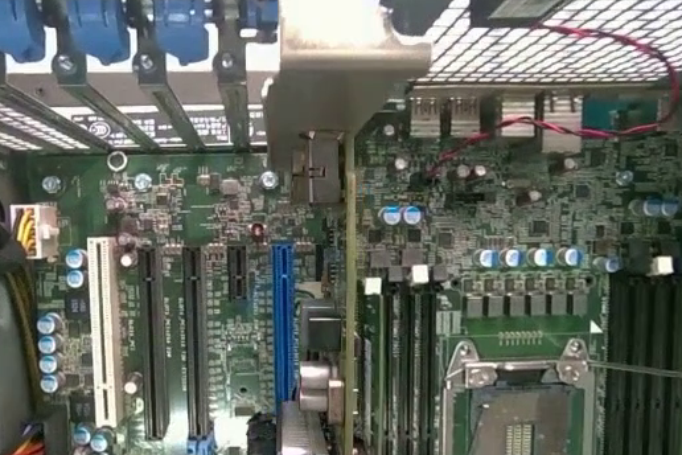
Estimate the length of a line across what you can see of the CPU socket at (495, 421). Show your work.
Physical size ≈ 7.6 cm
Edges: (442, 421), (592, 421)
Size in the image = 592 - 442 = 150 px
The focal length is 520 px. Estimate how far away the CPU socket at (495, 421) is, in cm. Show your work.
Depth = focal length · physical size / size in the image = 520 · 7.6 / 150 = 26.3 cm
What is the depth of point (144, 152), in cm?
23.9
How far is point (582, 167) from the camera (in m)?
0.247
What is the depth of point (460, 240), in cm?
24.7
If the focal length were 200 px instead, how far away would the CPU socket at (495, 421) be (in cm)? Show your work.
Depth = focal length · physical size / size in the image = 200 · 7.6 / 150 = 10.1 cm
